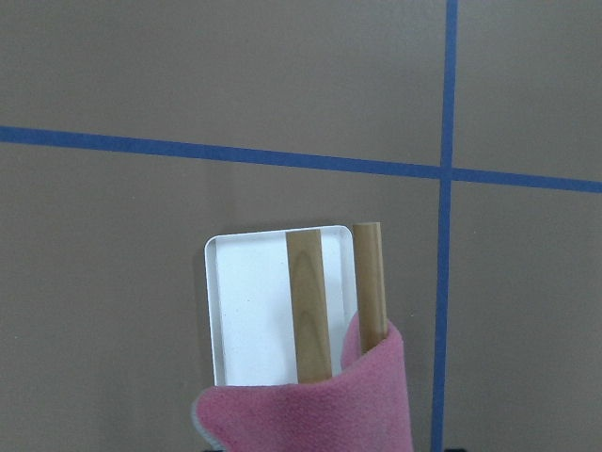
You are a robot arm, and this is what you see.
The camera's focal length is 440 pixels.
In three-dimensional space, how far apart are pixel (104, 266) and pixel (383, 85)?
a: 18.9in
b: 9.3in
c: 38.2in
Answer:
b: 9.3in
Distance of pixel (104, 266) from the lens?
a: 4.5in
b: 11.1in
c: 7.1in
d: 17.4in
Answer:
b: 11.1in
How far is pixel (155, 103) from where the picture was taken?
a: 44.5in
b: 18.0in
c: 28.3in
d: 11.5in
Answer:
d: 11.5in
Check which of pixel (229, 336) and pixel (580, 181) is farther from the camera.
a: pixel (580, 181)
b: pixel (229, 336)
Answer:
a: pixel (580, 181)
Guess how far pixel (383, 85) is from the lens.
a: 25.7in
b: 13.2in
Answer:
b: 13.2in
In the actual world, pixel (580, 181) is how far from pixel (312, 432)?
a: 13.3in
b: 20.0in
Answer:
a: 13.3in
